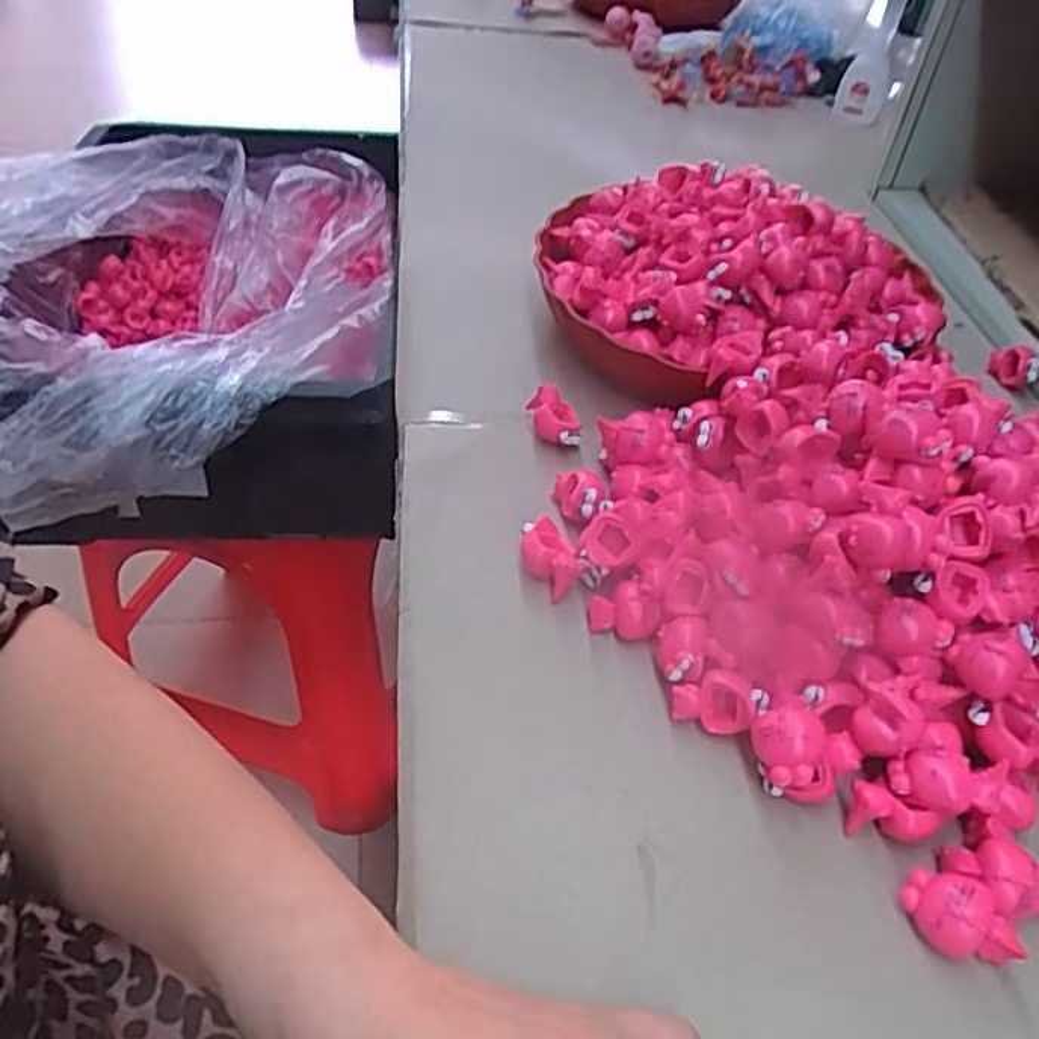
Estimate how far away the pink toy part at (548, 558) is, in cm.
38.8
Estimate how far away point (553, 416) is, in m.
0.455
